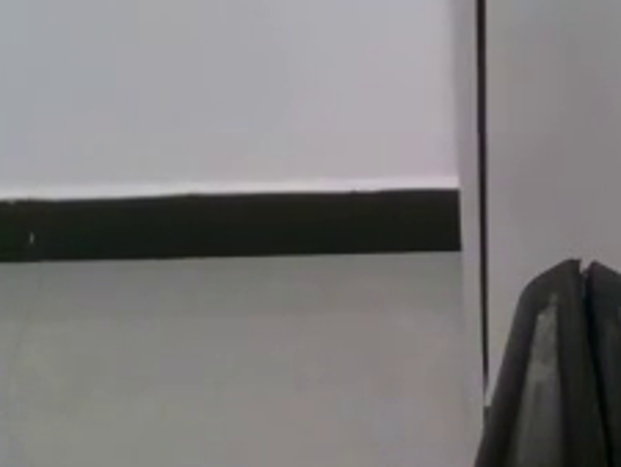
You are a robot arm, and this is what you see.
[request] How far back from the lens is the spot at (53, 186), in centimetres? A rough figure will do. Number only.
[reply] 87
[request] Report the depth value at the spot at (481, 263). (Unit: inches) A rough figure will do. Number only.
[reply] 19
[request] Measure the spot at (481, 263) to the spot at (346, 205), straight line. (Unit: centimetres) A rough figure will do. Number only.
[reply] 36
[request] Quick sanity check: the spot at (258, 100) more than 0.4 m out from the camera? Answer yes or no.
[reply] Yes
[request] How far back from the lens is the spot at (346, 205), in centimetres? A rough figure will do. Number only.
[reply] 83
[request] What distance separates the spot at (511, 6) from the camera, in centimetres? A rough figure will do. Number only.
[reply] 37
